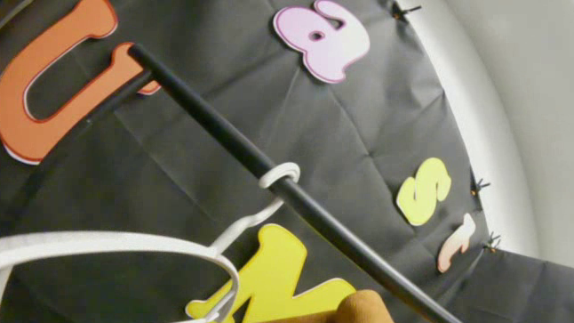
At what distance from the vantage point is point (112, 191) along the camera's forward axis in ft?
1.22

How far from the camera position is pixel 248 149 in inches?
7.41

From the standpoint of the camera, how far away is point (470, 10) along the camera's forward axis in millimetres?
1239

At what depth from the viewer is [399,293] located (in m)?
0.15

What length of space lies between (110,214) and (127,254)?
2.92 inches

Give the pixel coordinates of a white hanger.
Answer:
(81, 286)

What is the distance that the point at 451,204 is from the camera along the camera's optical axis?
30.91 inches

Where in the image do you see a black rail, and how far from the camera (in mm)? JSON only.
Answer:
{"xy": [320, 220], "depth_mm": 173}

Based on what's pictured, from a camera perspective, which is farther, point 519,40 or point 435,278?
point 519,40

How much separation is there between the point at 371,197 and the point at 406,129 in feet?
0.73

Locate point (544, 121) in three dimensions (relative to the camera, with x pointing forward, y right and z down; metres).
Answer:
(1.280, 1.606, -0.404)

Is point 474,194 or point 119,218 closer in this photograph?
point 119,218

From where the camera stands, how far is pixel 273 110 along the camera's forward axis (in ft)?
1.65

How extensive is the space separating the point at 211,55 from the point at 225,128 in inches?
12.84

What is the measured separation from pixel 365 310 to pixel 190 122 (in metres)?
0.40

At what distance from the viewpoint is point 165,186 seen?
0.41 meters

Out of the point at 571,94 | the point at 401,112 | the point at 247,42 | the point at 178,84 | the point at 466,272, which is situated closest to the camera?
the point at 178,84

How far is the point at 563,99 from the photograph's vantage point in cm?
107.0

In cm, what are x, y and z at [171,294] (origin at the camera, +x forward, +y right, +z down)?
(41.2, -21.2, 23.9)
